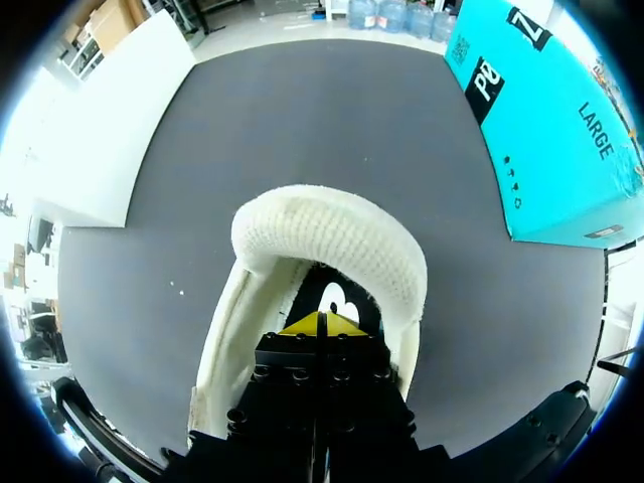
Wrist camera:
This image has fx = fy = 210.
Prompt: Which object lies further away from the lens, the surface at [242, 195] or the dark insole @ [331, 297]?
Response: In this photo, of the surface at [242, 195] and the dark insole @ [331, 297], the more distant one is the surface at [242, 195].

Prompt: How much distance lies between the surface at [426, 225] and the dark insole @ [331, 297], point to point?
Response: Straight-line distance, the surface at [426, 225] to the dark insole @ [331, 297]: 3.5 inches.

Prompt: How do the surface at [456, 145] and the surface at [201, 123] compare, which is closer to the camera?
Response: Out of the surface at [456, 145] and the surface at [201, 123], closest to the camera is the surface at [456, 145].

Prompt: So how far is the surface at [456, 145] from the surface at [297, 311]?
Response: Going straight from the surface at [456, 145] to the surface at [297, 311] covers 7.9 inches.

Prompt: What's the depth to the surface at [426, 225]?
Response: The camera's distance to the surface at [426, 225] comes out to 5.9 inches.

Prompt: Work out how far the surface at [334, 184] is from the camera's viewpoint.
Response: Looking through the camera, the surface at [334, 184] is about 6.3 inches away.

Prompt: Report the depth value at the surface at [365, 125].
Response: Measured from the camera, the surface at [365, 125] is 6.7 inches away.

